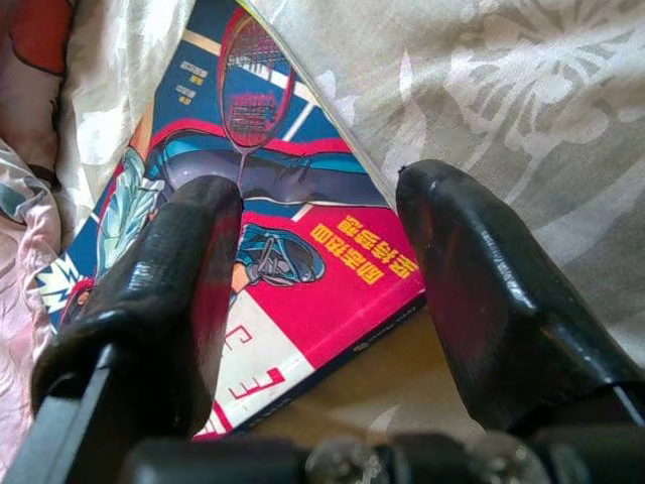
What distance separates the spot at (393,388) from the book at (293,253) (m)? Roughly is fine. approximately 0.05 m
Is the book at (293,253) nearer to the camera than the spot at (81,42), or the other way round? the book at (293,253)
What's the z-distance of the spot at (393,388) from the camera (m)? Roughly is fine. approximately 0.12 m
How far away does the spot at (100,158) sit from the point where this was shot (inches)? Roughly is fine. approximately 11 in
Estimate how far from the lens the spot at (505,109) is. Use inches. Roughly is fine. approximately 4 in
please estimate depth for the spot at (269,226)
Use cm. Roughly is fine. approximately 14 cm
